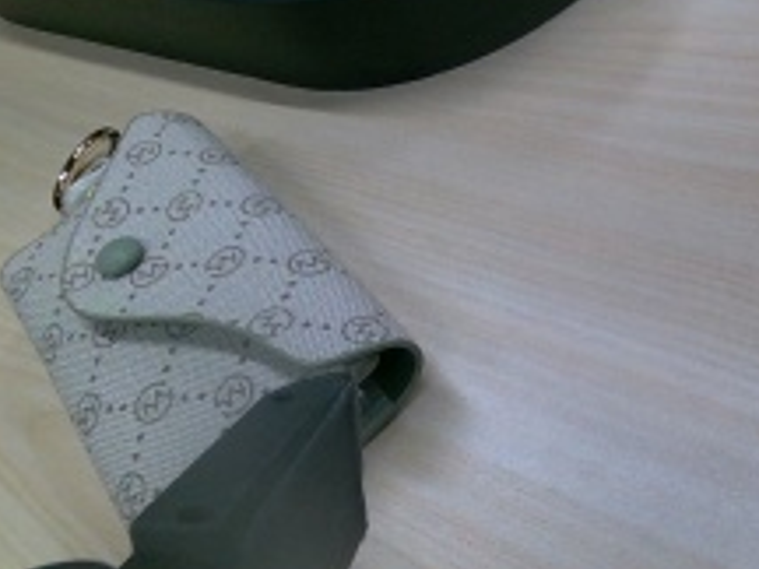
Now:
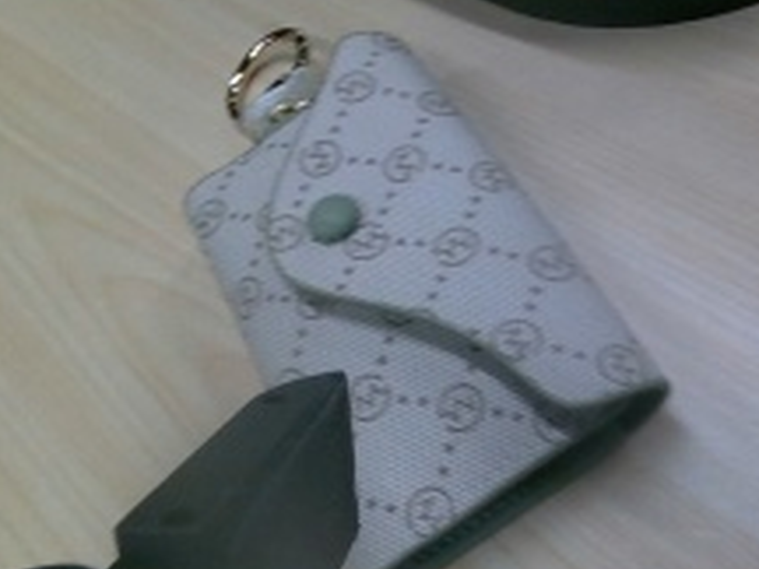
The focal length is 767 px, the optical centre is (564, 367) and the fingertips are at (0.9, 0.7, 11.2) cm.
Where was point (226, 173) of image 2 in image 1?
[36, 246]
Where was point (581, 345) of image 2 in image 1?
[328, 320]
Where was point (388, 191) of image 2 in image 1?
[170, 229]
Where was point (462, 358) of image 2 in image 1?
[235, 353]
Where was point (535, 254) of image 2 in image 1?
[294, 257]
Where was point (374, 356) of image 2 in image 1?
[159, 367]
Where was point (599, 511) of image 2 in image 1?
[398, 486]
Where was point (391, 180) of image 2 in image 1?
[173, 220]
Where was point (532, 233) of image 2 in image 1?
[293, 242]
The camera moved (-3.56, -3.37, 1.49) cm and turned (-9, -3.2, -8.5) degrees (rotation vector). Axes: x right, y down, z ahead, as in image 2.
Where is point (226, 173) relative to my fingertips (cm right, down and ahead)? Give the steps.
Match in image 1: (36, 246)
Lens distortion: small
Corrected for the turn = (36, 246) rotated by (9, 3.2, 8.5) degrees = (107, 50)
Shift in y = 50 - 173 = -123 px
Pixels from centre = 50 - 367 = -317 px
Depth = (focal length * move down - pixels from centre * move ahead) / shift = (767 * (-3.37) - (-317) * 1.49) / (-123) = (-2584.79 - (-472.33)) / (-123) = -2112.46 / (-123) = 17.2 cm
Right of the camera = (x - centre x) * depth / focal length = (226 - 564) * 17.2 / 767 = -7.6 cm
Down from the camera = (y - centre y) * depth / focal length = (173 - 367) * 17.2 / 767 = -4.4 cm
Offset = (right, down, depth) - fingertips = (-7.6, -4.4, 17.2) - (0.9, 0.7, 11.2) = (-8.5, -5.1, 6.0) cm
If I closed now, would that point be between the fingertips? no
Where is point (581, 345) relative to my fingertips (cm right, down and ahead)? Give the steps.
Match in image 1: (328, 320)
Lens distortion: small
Corrected for the turn = (328, 320) rotated by (9, 3.2, 8.5) degrees = (387, 167)
Shift in x = 387 - 581 = -194 px
Pixels from centre = 387 - 564 = -177 px
Depth = (focal length * move right - pixels from centre * move ahead) / shift = (767 * (-3.56) - (-177) * 1.49) / (-194) = (-2730.52 - (-263.73)) / (-194) = -2466.79 / (-194) = 12.7 cm
Right of the camera = (x - centre x) * depth / focal length = (581 - 564) * 12.7 / 767 = 0.3 cm
Down from the camera = (y - centre y) * depth / focal length = (345 - 367) * 12.7 / 767 = -0.4 cm
Offset = (right, down, depth) - fingertips = (0.3, -0.4, 12.7) - (0.9, 0.7, 11.2) = (-0.6, -1.1, 1.5) cm
If I closed now, would that point be between the fingertips? no
